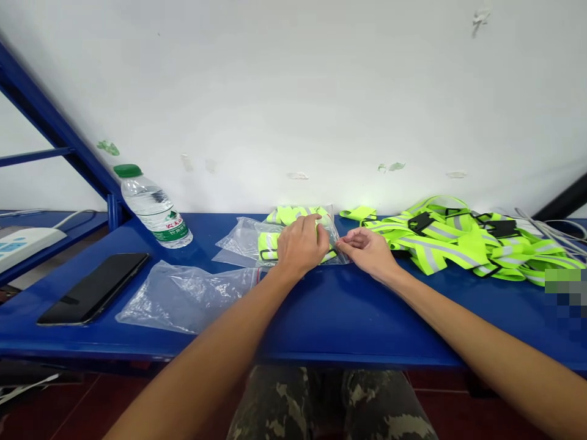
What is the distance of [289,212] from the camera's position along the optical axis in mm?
479

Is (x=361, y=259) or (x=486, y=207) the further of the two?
(x=486, y=207)

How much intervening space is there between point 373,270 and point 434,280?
19.0cm

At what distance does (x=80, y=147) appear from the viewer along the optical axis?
430 mm

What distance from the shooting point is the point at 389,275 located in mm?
272

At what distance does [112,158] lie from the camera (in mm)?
468

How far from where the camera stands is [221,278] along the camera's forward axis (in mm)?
313

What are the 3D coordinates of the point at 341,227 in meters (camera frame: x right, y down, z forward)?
(0.136, 0.028, 0.532)

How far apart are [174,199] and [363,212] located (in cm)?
52.4

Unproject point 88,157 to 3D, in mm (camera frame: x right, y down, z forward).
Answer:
(-466, -187, 446)

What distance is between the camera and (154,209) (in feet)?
1.127

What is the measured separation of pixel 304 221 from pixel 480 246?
31.4cm

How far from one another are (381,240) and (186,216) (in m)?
0.541

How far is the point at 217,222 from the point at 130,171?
0.982ft

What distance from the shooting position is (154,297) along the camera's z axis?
11.19 inches

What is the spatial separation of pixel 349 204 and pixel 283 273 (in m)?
0.335

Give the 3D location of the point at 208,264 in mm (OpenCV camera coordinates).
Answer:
(-212, 149, 482)

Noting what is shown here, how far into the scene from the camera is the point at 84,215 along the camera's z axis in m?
0.562

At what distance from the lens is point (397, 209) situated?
0.530m
